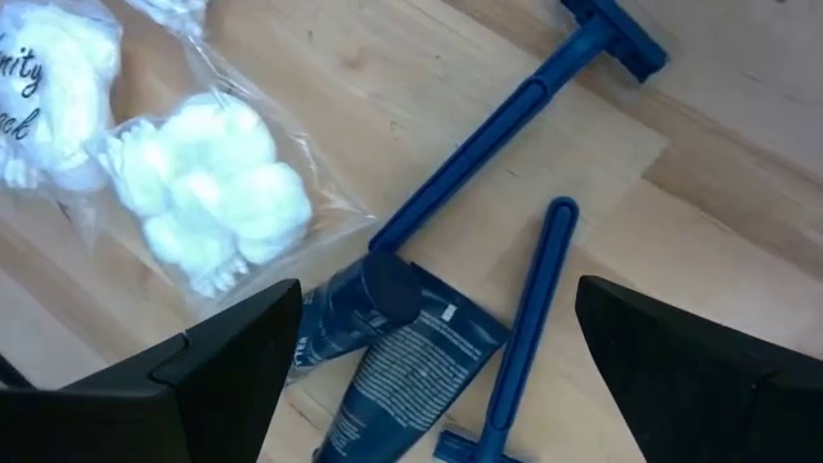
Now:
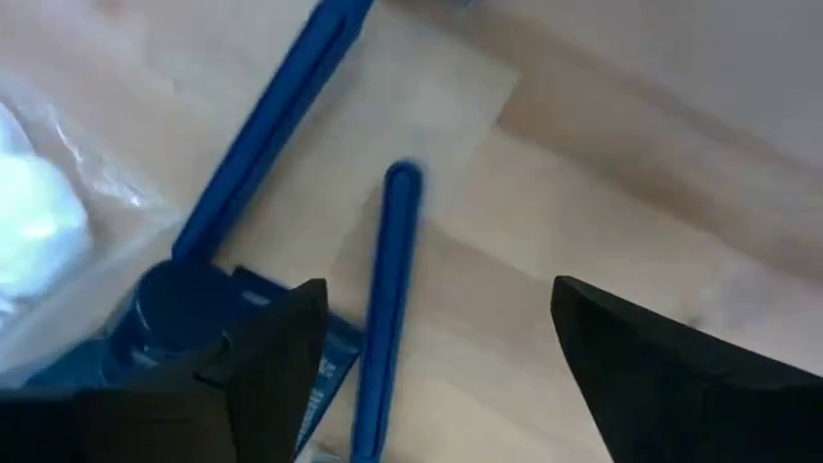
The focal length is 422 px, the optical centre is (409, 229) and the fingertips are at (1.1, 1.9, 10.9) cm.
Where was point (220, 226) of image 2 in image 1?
[411, 230]
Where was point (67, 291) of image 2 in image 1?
[282, 265]
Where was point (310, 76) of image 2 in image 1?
[512, 129]
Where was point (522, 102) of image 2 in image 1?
[669, 162]
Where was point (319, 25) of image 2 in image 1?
[526, 94]
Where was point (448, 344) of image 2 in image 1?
[578, 347]
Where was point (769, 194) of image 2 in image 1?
out of view
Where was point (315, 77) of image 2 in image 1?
[514, 129]
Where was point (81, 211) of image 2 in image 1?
[309, 209]
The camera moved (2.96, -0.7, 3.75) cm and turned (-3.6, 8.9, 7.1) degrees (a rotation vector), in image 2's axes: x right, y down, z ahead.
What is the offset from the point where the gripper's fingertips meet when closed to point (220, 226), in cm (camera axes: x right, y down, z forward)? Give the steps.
Same point in image 1: (411, 230)
Lens distortion: small
Corrected for the turn = (411, 230) rotated by (3.6, -8.9, -7.1) degrees = (344, 207)
Disparity in x = 344 - 220 = 124 px
Pixels from centre = 344 - 409 = -65 px
Depth = (focal length × move right - pixels from centre × move ahead) / disparity = (422 × 2.96 - (-65) × 3.75) / 124 = (1249.12 - (-243.75)) / 124 = 1492.87 / 124 = 12.0 cm
Right of the camera = (x - centre x) × depth / focal length = (220 - 409) × 12.0 / 422 = -5.4 cm
Down from the camera = (y - centre y) × depth / focal length = (226 - 229) × 12.0 / 422 = -0.1 cm
Offset = (right, down, depth) - fingertips = (-5.4, -0.1, 12.0) - (1.1, 1.9, 10.9) = (-6.5, -2.0, 1.1) cm
Between the fingers? no
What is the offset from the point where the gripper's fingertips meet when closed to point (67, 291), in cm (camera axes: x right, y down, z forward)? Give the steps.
Same point in image 1: (282, 265)
Lens distortion: small
Corrected for the turn = (282, 265) rotated by (3.6, -8.9, -7.1) degrees = (212, 260)
Disparity in x = 212 - 67 = 145 px
Pixels from centre = 212 - 409 = -197 px
Depth = (focal length × move right - pixels from centre × move ahead) / disparity = (422 × 2.96 - (-197) × 3.75) / 145 = (1249.12 - (-738.75)) / 145 = 1987.87 / 145 = 13.7 cm
Right of the camera ≈ -11.3 cm
Down from the camera ≈ 2.0 cm
Offset = (right, down, depth) - fingertips = (-11.3, 2.0, 13.7) - (1.1, 1.9, 10.9) = (-12.4, 0.1, 2.8) cm
Between the fingers? no
